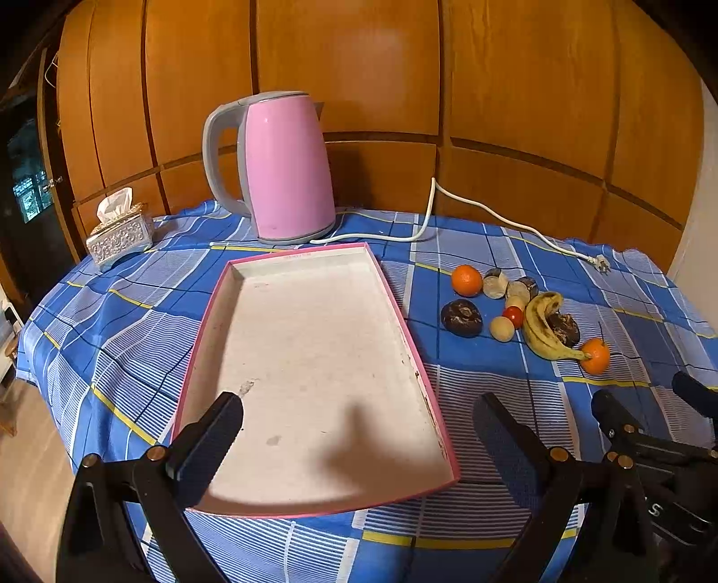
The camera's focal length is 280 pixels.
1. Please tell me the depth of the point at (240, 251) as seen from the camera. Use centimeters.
Around 40.8 cm.
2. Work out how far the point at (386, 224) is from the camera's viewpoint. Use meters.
Around 0.466 m.
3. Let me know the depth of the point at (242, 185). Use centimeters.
Around 36.3 cm.
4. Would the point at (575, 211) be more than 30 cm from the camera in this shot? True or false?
True.
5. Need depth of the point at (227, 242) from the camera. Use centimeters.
Around 42.8 cm.
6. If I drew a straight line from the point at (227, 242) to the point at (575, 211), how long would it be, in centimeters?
Around 70.6 cm.
